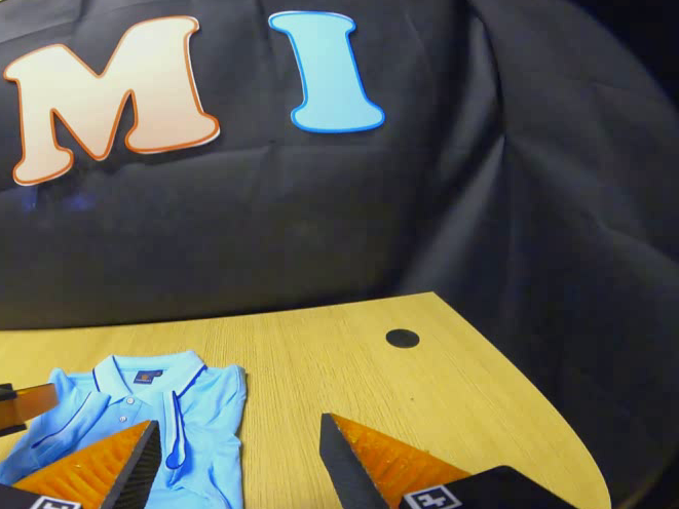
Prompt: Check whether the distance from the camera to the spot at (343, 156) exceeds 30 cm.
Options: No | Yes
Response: Yes

